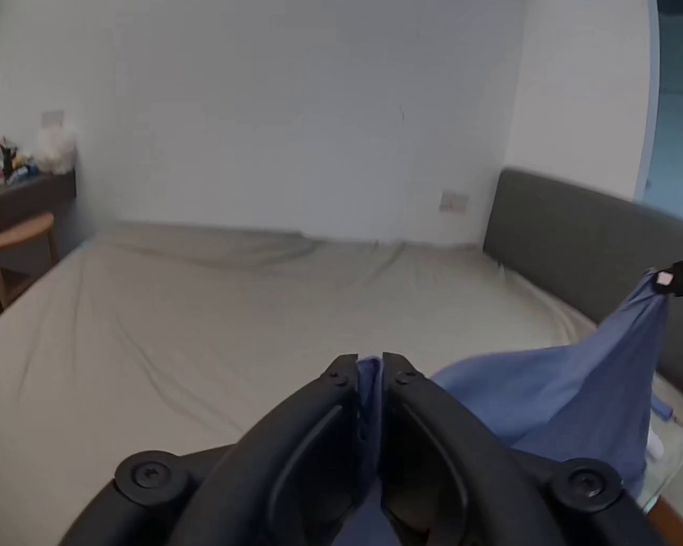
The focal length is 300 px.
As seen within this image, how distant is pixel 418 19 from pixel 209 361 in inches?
62.04

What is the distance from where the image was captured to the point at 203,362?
60.6 cm

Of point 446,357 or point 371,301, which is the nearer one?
point 446,357

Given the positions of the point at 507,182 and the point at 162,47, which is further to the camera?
the point at 507,182

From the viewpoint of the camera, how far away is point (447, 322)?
0.880 metres

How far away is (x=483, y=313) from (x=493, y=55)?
4.365 feet

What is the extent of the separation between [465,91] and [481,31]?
0.369m

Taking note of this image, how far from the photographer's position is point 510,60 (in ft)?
3.841

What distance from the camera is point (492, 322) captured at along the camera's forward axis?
2.954 ft

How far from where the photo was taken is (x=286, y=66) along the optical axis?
1.071 metres

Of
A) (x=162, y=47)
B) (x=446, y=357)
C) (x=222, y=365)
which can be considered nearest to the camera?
(x=222, y=365)

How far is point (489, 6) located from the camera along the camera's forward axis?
1.015 metres

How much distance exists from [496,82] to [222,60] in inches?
54.10

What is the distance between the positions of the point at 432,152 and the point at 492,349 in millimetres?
1006

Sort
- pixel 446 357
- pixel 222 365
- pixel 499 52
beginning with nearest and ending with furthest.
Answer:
1. pixel 222 365
2. pixel 446 357
3. pixel 499 52

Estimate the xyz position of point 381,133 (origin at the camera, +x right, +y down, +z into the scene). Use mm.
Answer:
(178, -642, 1273)

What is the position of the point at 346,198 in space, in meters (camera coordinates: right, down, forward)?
(0.019, -0.349, 1.387)

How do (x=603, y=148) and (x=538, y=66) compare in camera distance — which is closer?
(x=603, y=148)

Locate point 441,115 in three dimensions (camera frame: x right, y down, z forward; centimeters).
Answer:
(48.4, -76.6, 127.3)

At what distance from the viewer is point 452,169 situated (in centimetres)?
141.1

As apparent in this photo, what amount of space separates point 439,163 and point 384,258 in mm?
581

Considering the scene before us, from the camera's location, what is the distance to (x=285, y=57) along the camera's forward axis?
1052mm

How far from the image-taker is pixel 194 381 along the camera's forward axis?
555mm
